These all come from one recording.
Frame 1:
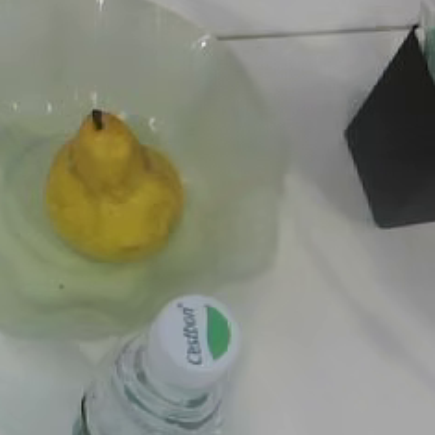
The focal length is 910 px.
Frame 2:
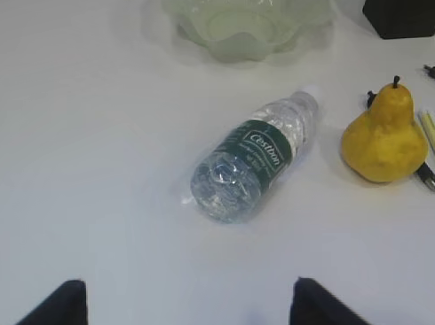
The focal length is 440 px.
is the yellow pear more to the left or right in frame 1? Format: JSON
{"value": "left"}
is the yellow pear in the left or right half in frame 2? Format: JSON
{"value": "right"}
